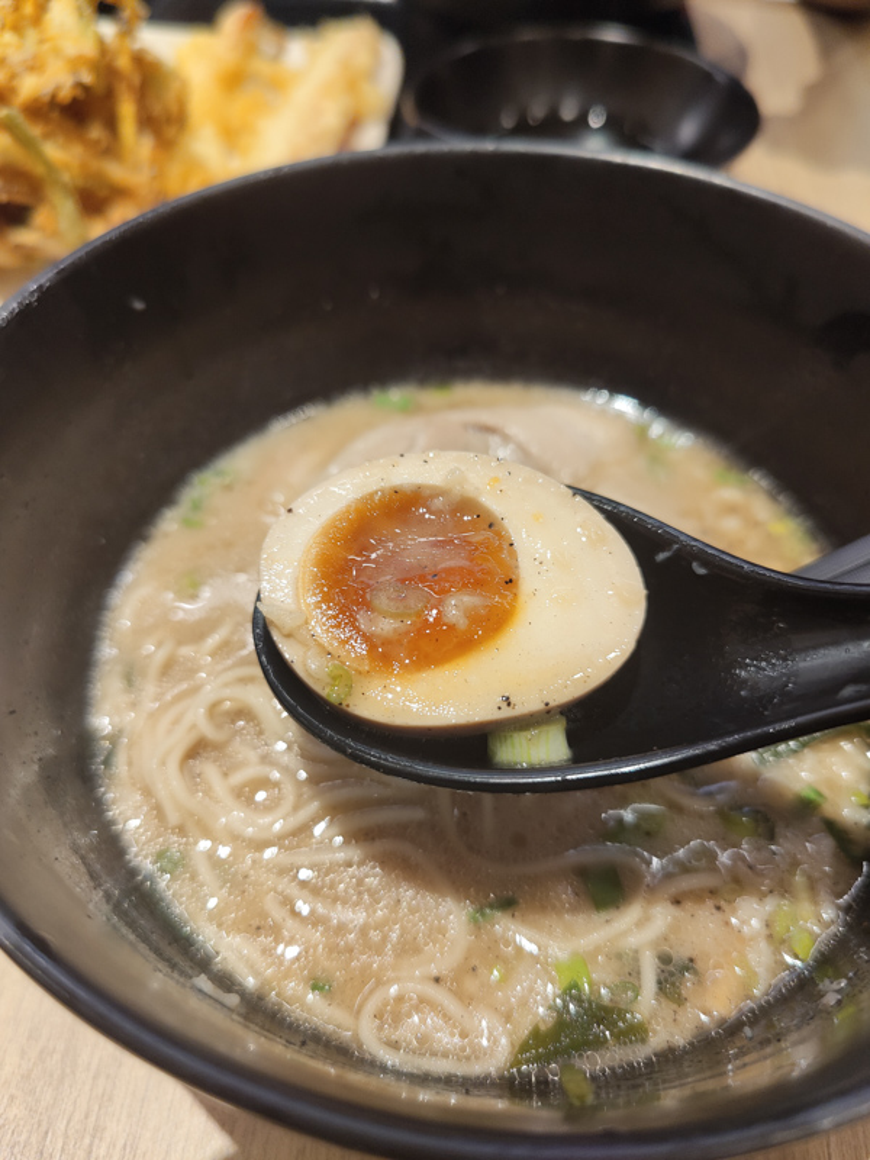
The range from the camera to the soft-boiled egg half is 14cm.
The z-distance from the camera to the egg yolk is 14cm.
Edge to edge, the egg yolk spans 3cm.
From the image, the width of the soft-boiled egg half is estimated at 4cm.
